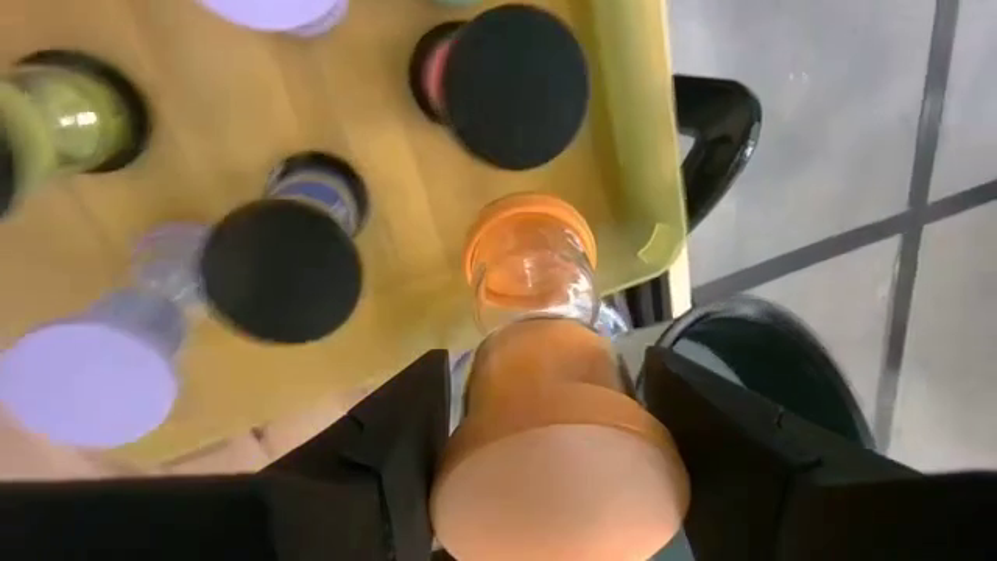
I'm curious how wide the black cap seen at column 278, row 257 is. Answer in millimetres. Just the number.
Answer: 44
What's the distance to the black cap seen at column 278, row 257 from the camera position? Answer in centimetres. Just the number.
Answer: 14.7
